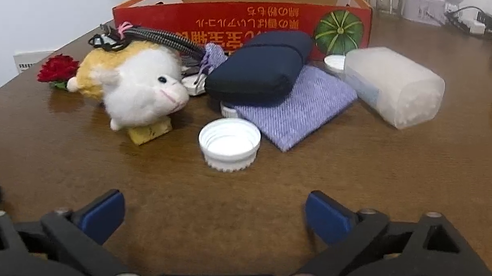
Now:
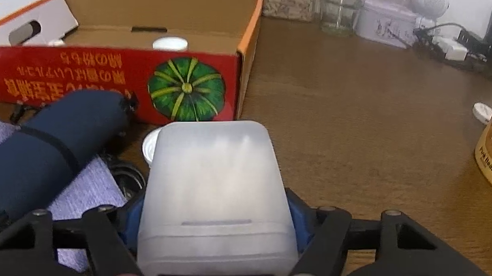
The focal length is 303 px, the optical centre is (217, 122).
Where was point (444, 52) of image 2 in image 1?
[468, 27]
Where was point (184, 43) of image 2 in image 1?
hidden
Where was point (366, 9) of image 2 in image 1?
out of view
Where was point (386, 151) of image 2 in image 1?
[449, 74]
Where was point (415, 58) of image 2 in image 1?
[448, 34]
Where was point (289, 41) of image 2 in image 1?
hidden
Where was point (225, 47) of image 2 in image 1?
hidden
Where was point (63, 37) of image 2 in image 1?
hidden
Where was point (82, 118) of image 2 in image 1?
[292, 40]
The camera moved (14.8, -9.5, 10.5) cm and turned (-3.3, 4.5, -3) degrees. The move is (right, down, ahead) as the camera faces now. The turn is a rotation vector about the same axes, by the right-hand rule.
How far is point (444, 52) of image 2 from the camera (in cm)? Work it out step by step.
Match in image 1: (468, 27)
Lens distortion: too large to triangulate
Depth by eye ≈ 42.7 cm
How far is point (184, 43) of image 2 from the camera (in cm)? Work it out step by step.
Match in image 1: hidden, so can't triangulate
Depth by eye ≈ 35.6 cm
